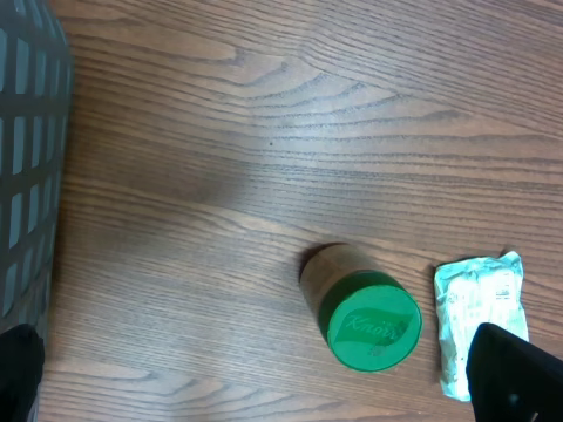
Depth estimate for the spot at pixel (424,261), please. (Unit: m) Round it.
0.35 m.
Which one is more in the foreground, the spot at pixel (170,251) or the spot at pixel (331,362)?
The spot at pixel (170,251).
How far back from the lens is the spot at pixel (173,81) in m? Round it.
0.28 m.
What's the camera's distance to the spot at pixel (218,351) in m? Round it.
0.34 m.
